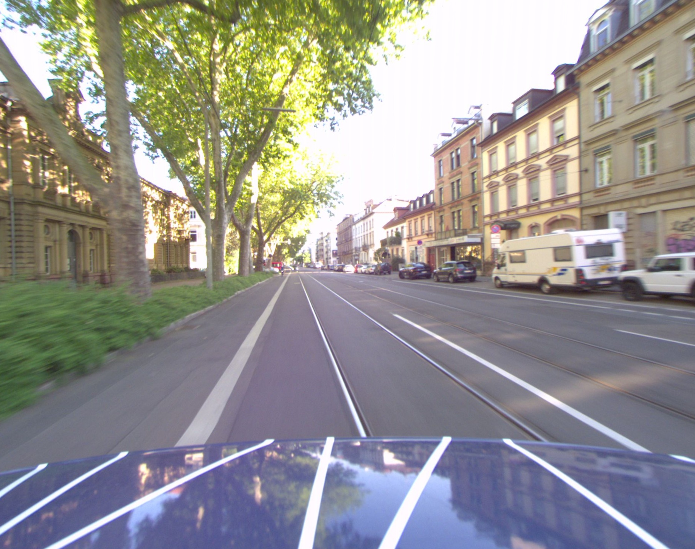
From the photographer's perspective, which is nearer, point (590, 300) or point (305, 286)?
point (590, 300)

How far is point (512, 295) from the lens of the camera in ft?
57.7

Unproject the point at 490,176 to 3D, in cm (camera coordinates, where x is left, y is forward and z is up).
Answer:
(-1267, 3120, 883)

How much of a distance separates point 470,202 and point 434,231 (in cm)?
863

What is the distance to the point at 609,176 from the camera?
66.9 ft

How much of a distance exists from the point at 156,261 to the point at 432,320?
35709mm

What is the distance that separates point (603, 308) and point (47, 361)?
1499 centimetres

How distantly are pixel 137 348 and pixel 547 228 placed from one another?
1037 inches

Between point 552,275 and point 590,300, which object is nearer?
point 590,300

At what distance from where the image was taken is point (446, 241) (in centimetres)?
3648

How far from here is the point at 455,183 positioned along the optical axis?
38.5 metres

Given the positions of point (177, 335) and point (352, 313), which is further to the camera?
point (352, 313)

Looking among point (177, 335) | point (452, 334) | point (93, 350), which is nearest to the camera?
point (93, 350)

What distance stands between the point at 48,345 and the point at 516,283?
19.1 metres

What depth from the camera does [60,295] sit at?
19.9 feet

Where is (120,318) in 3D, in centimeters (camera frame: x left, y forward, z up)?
(444, 652, -85)

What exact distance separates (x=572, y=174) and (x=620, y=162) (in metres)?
3.37

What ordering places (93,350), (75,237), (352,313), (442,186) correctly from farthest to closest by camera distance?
(442,186) → (75,237) → (352,313) → (93,350)

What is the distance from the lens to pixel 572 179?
2271 centimetres

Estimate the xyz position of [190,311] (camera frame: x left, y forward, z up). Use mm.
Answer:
(5073, 10842, -1172)

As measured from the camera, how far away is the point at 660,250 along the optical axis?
17769 millimetres

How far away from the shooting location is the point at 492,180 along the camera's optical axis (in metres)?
31.1

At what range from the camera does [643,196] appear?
18080mm
